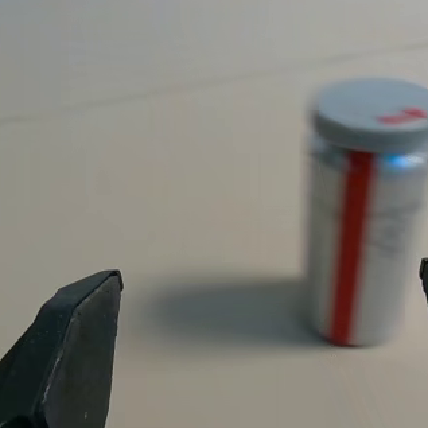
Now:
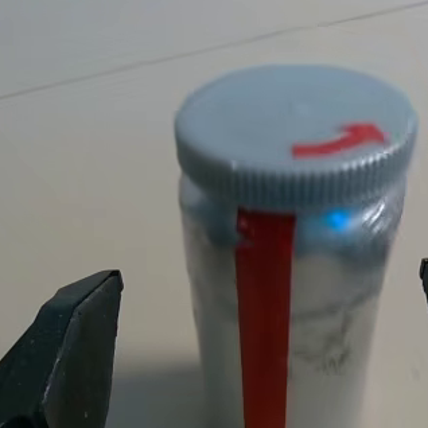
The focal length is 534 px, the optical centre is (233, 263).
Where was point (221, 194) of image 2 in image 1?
[335, 151]
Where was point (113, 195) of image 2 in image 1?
[225, 175]
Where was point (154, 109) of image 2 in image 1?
[250, 115]
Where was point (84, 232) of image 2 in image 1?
[206, 199]
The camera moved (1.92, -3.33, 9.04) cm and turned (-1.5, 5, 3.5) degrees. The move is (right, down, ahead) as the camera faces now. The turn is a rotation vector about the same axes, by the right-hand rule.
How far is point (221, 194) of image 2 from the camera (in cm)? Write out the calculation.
In image 1: (335, 151)
Lens distortion: small
With the camera's turn undone = (335, 151) rotated by (1.5, -5, -3.5) degrees = (280, 133)
Disparity in y = 133 - 194 = -61 px
Pixels from centre = 133 - 263 = -130 px
Depth = (focal length * move down - pixels from centre * move ahead) / disparity = (534 * (-3.33) - (-130) * 9.04) / (-61) = (-1778.22 - (-1175.2)) / (-61) = -603.02 / (-61) = 9.9 cm
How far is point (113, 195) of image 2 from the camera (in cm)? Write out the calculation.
In image 1: (225, 175)
Lens distortion: small
With the camera's turn undone = (225, 175) rotated by (1.5, -5, -3.5) degrees = (172, 162)
Disparity in x = 172 - 113 = 59 px
Pixels from centre = 172 - 233 = -61 px
Depth = (focal length * move right - pixels from centre * move ahead) / disparity = (534 * 1.92 - (-61) * 9.04) / 59 = (1025.28 - (-551.44)) / 59 = 1576.72 / 59 = 26.7 cm
